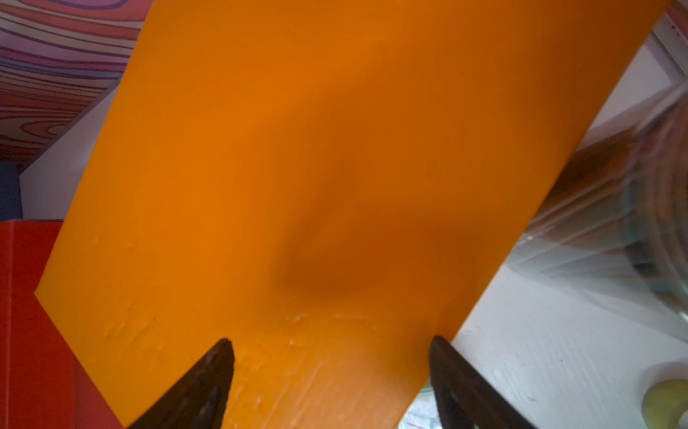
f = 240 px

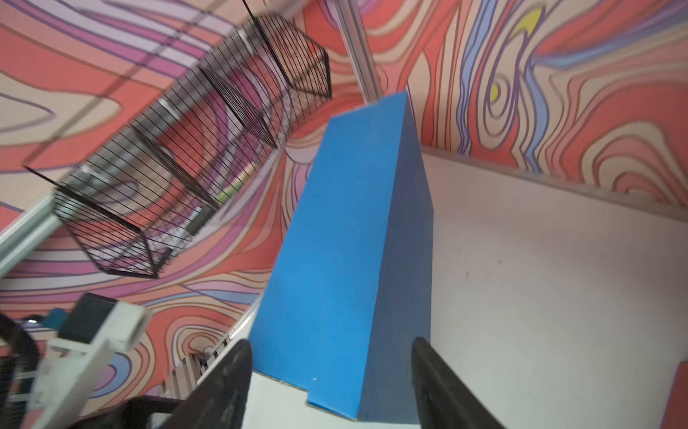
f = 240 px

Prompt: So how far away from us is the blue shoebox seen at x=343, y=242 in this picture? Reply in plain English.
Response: Its depth is about 19.4 cm.

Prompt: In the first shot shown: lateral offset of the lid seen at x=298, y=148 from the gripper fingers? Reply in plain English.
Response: Best guess: 2.0 cm to the left.

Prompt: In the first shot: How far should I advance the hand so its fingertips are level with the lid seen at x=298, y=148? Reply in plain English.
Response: About 6.6 cm along the axis.

